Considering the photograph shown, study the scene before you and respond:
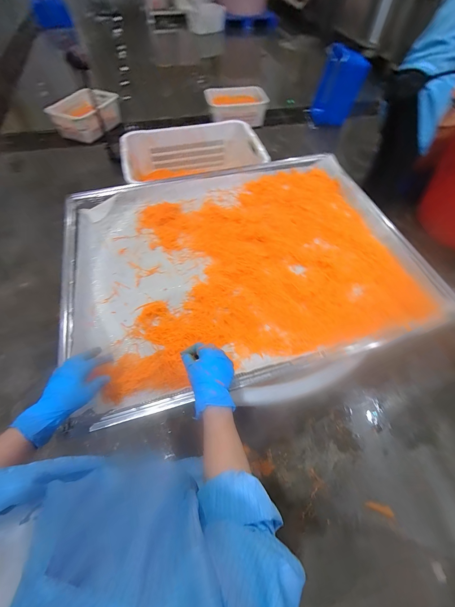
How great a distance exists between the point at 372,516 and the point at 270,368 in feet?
3.27

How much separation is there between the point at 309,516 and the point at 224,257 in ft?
3.58

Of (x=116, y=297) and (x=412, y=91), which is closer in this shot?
(x=116, y=297)

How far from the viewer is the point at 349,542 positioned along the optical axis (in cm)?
98.6

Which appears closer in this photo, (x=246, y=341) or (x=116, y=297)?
(x=246, y=341)

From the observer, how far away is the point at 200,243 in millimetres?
847

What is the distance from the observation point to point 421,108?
147.2cm

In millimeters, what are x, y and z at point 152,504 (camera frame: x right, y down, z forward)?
(-65, 177, 225)

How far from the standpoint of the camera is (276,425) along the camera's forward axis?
117.0 centimetres

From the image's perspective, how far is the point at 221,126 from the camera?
4.099 ft

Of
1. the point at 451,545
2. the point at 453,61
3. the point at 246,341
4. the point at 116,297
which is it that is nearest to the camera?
the point at 246,341

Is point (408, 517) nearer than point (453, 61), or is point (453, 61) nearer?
point (408, 517)

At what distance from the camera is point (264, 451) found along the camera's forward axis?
3.723ft

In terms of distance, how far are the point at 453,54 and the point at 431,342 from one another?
4.916ft

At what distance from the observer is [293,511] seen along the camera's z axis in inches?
40.77

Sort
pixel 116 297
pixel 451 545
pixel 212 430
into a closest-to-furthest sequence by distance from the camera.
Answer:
pixel 212 430, pixel 116 297, pixel 451 545

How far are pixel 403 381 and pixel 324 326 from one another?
106.4 centimetres

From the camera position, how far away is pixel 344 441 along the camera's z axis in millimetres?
1170

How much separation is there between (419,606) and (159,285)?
4.620 ft

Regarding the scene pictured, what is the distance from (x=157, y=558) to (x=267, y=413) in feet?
3.53

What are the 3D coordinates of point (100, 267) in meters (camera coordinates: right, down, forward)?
(-0.365, -0.102, 0.766)

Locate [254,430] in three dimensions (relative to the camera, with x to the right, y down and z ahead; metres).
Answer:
(0.126, 0.575, 1.152)

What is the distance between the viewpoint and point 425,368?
55.24 inches
